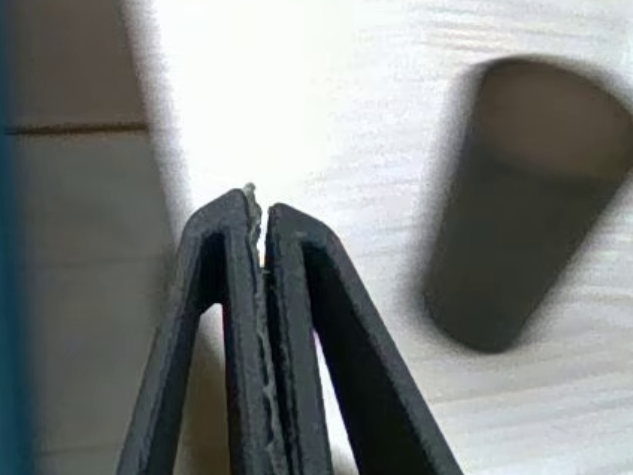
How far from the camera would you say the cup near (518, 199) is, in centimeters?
39.0 centimeters
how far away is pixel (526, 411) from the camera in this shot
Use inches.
17.8 inches
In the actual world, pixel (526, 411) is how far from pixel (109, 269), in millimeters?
1269 millimeters
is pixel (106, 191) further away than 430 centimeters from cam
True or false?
false
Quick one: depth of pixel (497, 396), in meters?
0.454 meters
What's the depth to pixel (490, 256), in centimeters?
41.6 centimeters
